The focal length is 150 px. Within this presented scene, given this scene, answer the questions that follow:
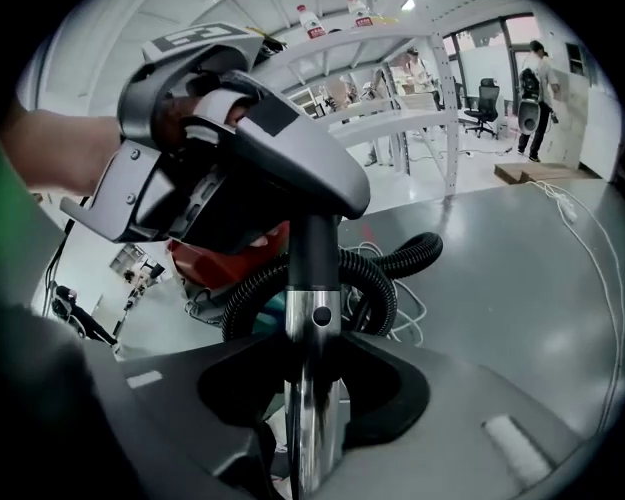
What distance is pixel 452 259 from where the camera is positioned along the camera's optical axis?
0.379 meters

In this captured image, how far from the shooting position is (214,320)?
193 millimetres

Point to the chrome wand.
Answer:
[300, 345]

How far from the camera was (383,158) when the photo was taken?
1.708 m

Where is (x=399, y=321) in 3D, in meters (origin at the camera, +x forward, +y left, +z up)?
(0.343, -0.231, -0.189)

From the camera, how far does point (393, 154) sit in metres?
1.027

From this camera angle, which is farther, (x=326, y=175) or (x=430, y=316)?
(x=430, y=316)

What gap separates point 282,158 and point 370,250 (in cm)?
53.8

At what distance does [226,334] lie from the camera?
5.82 inches

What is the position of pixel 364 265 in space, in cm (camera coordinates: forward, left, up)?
(15.9, -5.7, -1.7)

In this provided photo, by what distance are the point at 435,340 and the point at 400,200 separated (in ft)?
2.577

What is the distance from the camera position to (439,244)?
19.9cm

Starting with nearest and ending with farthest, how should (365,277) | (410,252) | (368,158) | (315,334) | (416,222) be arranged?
1. (315,334)
2. (365,277)
3. (410,252)
4. (416,222)
5. (368,158)

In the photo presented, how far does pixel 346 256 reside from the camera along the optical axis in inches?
6.29

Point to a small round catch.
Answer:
[315, 316]

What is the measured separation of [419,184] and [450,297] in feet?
2.866

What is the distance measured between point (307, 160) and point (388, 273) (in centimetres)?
18.2

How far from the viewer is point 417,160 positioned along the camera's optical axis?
143.8cm
